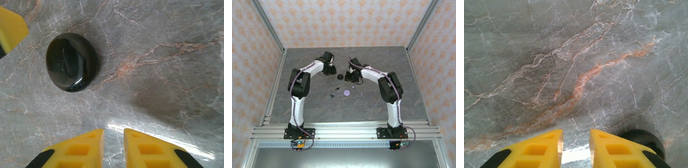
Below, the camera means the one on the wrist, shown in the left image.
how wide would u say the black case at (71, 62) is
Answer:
It's about 1.8 in across.
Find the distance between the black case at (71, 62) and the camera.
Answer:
It's roughly 4.1 in from the lens.
